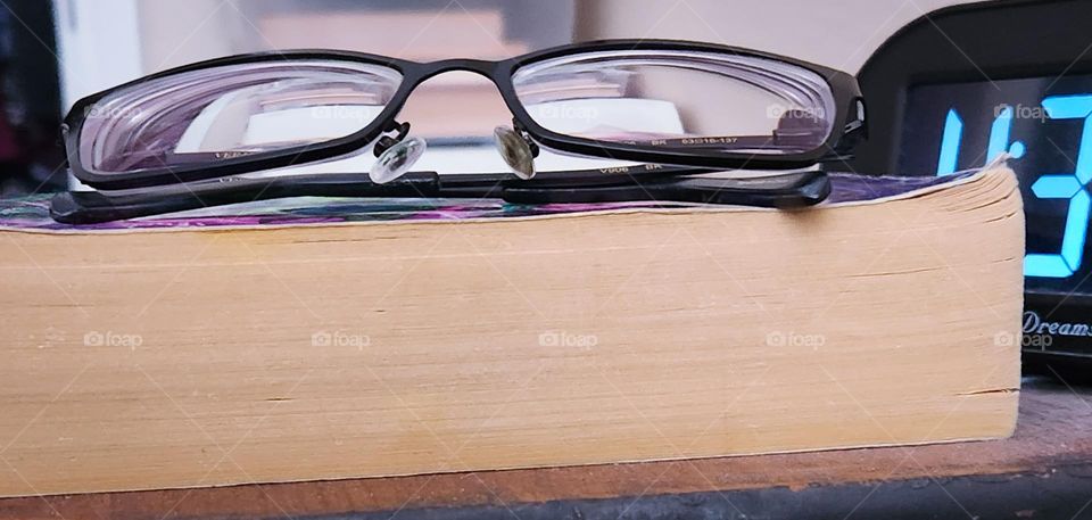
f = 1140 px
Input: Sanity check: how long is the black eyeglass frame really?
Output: It comes to about 128 mm.
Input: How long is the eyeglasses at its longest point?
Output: Estimated 137 mm.
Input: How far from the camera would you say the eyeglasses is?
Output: 207 mm, roughly.
